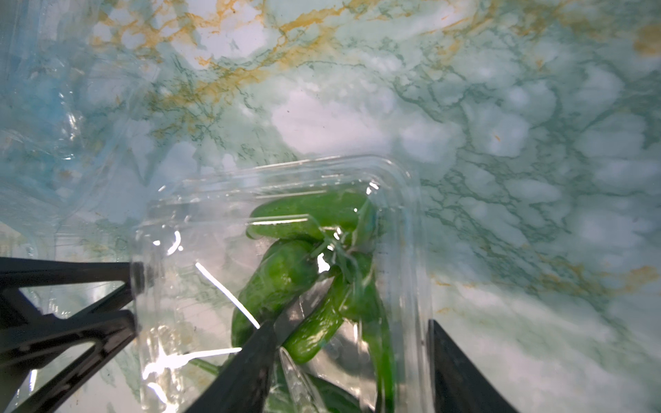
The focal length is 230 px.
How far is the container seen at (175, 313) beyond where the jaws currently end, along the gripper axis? 0.062 meters
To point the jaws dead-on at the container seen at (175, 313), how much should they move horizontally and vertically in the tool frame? left by 0.133 meters, down by 0.067 meters
